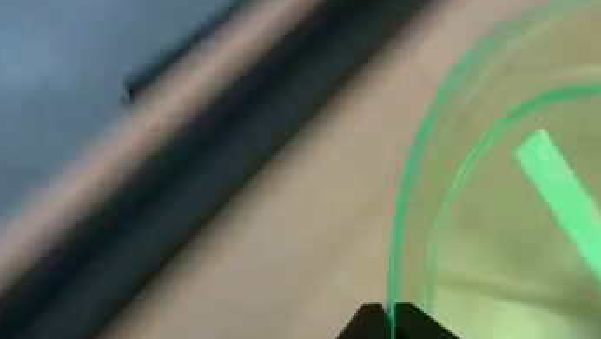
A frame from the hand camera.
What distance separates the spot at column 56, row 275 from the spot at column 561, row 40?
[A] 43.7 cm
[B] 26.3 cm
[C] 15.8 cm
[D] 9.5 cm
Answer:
[C] 15.8 cm
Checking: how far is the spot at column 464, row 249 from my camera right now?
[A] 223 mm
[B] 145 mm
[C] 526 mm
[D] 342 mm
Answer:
[B] 145 mm
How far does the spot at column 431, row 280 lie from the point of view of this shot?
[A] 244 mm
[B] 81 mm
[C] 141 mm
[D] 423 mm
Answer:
[C] 141 mm
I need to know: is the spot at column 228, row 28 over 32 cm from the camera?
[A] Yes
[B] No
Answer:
[B] No
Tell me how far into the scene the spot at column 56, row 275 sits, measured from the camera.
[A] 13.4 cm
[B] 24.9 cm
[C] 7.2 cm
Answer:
[A] 13.4 cm
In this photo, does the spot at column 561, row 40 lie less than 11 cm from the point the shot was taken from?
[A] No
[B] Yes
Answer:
[A] No
